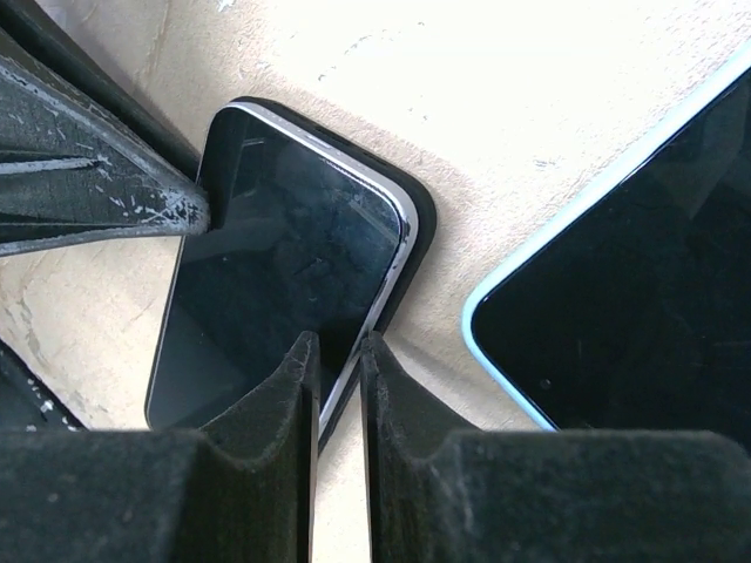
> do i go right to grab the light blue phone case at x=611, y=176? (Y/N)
Y
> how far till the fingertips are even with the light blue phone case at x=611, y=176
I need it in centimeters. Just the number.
0.6
